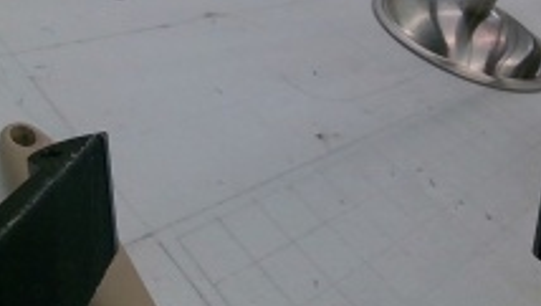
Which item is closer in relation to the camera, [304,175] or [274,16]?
[304,175]

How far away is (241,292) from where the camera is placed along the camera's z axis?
19.8cm

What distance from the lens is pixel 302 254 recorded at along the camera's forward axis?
0.218 metres

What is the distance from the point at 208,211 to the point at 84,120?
2.84 inches

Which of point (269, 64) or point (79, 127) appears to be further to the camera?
point (269, 64)

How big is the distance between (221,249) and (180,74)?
0.371ft

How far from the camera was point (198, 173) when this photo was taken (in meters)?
0.237

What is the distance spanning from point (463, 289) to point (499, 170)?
0.094 meters

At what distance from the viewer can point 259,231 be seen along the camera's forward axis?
22.0 cm

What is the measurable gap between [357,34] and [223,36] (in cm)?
9.9

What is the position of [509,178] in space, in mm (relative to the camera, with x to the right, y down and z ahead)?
(127, 13, 291)

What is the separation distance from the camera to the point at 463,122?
321 millimetres

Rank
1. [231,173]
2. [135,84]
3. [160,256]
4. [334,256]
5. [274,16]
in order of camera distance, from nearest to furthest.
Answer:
[160,256] → [334,256] → [231,173] → [135,84] → [274,16]

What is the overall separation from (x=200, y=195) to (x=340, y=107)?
0.355ft

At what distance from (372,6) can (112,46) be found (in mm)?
208

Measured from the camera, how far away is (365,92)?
0.319 meters

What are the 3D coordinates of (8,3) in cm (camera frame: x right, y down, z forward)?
(-14.2, -8.1, 29.6)

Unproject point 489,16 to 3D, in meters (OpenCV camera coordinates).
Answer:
(0.166, -0.104, 0.413)

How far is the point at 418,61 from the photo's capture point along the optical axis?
0.363 m

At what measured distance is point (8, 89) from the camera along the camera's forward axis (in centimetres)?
24.6

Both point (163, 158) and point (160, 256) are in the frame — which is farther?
point (163, 158)

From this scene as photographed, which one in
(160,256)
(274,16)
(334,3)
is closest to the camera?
(160,256)

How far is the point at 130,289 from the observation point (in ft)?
0.554
